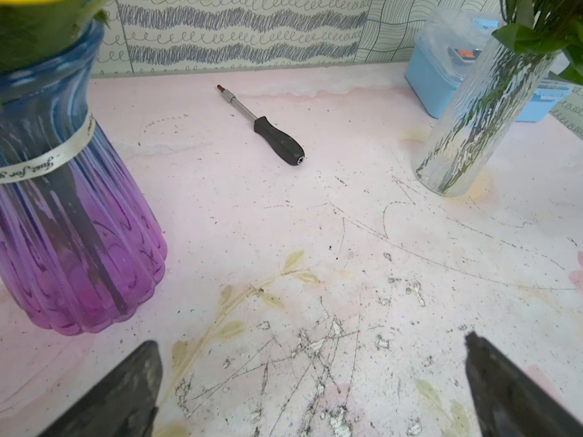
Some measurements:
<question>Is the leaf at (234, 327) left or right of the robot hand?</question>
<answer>left</answer>
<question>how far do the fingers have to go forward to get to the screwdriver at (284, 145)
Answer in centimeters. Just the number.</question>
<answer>32</answer>
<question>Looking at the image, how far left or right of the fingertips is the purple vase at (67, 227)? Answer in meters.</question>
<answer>left: 0.14</answer>
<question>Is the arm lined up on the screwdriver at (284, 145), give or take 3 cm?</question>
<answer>No</answer>
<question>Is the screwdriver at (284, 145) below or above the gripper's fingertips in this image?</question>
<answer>Above</answer>
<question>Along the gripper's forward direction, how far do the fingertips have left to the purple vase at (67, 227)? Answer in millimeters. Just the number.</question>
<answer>90</answer>
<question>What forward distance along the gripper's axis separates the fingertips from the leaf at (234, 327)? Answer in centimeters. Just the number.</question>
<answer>13</answer>
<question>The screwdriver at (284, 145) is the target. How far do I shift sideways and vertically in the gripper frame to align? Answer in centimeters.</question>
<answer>left: 4; down: 6</answer>
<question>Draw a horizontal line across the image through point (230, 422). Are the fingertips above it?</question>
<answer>Yes</answer>
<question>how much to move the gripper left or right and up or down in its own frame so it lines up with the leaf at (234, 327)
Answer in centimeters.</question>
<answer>left: 7; down: 15</answer>
